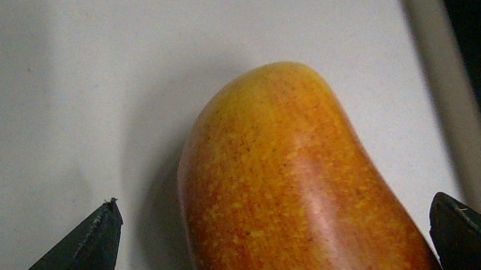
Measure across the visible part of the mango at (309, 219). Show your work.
True size ≈ 4.9 cm
Edges: (191, 250), (395, 197)
Apparent size = √((395 - 191)² + (250 - 197)²) = 211 px
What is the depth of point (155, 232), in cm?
12.6
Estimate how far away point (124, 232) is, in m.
0.125
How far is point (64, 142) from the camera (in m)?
0.132
